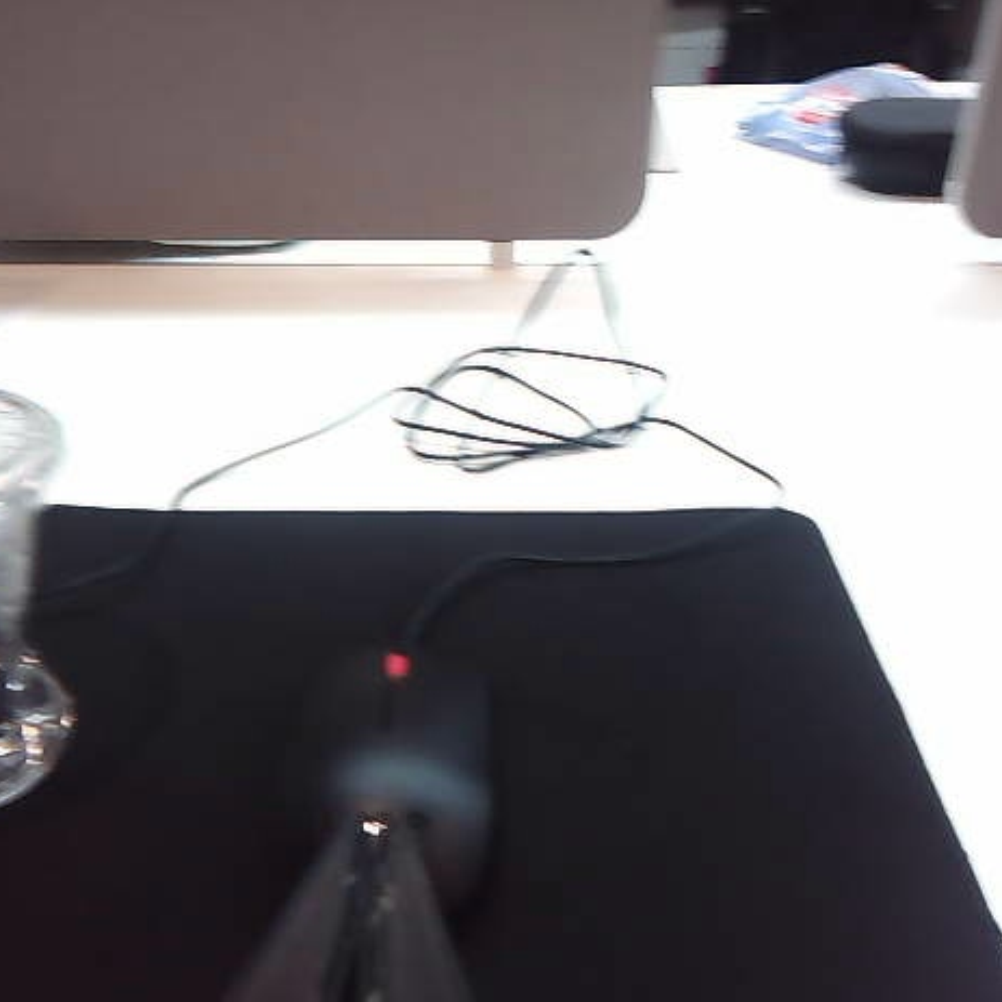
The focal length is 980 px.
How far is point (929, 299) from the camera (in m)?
0.629
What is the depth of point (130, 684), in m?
0.335
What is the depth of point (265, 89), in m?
0.654
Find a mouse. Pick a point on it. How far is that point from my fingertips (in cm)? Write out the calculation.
Where the fingertips would meet: at (379, 862), depth ~ 9.6 cm
Mouse: at (399, 726), depth ~ 27.3 cm
Forward = object depth - fingertip depth = 27.3 - 9.6 = 17.7 cm
Right of the fingertips ~ -1.1 cm
Down from the fingertips ~ 3.1 cm
Straight-line distance = sqrt(forward**2 + right**2 + down**2) = sqrt(17.7**2 + (-1.1)**2 + 3.1**2) = 18.0 cm
